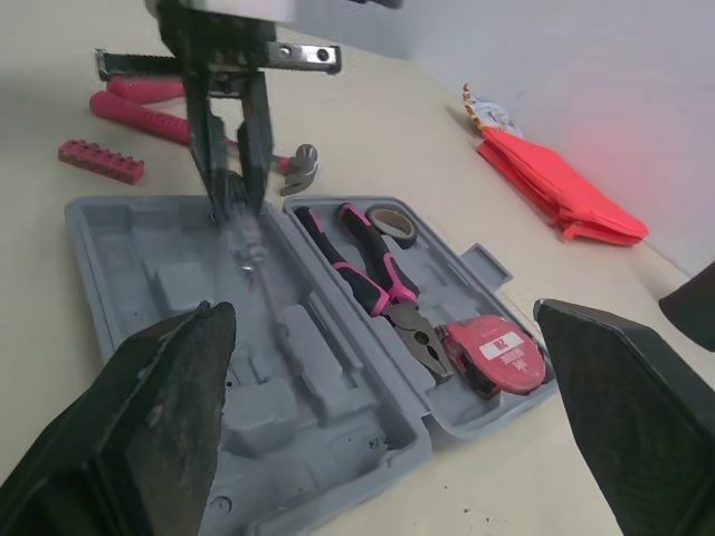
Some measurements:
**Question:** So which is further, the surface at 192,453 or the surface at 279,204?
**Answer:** the surface at 279,204

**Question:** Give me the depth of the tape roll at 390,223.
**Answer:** about 346 millimetres

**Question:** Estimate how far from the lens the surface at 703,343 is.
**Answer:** about 452 millimetres

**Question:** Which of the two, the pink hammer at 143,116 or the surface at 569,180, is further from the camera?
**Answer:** the surface at 569,180

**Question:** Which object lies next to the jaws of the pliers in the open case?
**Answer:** A red tape measure.

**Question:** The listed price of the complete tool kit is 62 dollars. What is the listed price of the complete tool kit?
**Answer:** The listed price of the complete tool kit is 62 dollars.

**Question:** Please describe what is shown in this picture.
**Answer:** A robotic gripper is positioned near an open grey plastic case containing hand tools, with further red and pink items lying on a pale surface around it.

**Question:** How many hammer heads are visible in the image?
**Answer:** One hammer head is visible.

